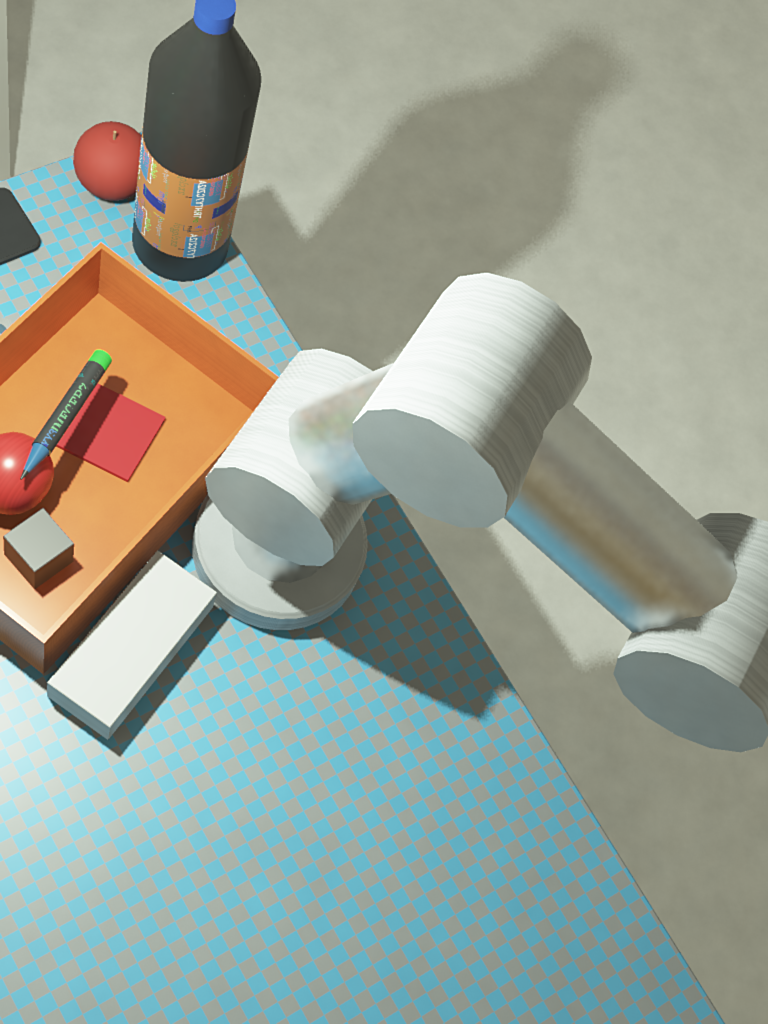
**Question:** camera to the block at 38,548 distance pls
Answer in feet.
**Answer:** 4.1ft

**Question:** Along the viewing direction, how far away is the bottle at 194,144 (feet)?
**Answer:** 4.0ft

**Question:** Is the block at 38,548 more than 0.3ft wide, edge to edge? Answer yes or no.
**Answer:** no

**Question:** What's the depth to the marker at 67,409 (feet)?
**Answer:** 4.1ft

